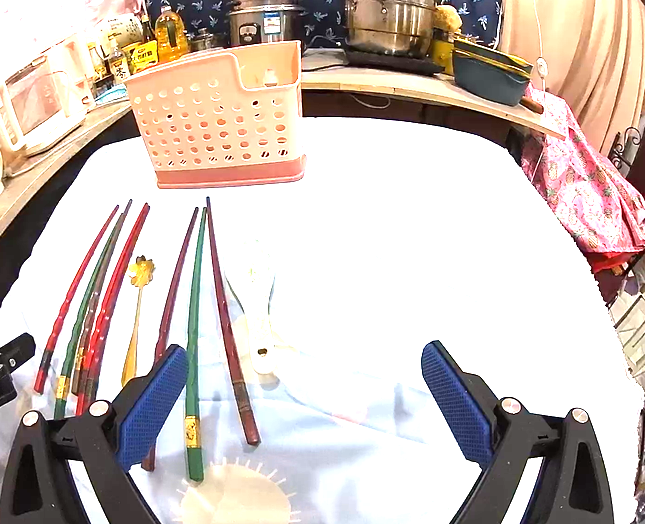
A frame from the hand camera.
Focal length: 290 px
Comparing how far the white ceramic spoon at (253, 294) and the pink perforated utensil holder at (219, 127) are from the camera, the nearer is the white ceramic spoon.
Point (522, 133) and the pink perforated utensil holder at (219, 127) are 82.9 centimetres apart.
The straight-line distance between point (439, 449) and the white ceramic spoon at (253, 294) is 16.0 centimetres.
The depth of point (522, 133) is 62.9 centimetres.
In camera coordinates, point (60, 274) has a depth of 20.9 centimetres.
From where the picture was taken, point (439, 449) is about 12.9 centimetres away.
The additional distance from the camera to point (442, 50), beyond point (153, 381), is 59.3 centimetres.
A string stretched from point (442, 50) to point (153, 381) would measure 103.0 centimetres.
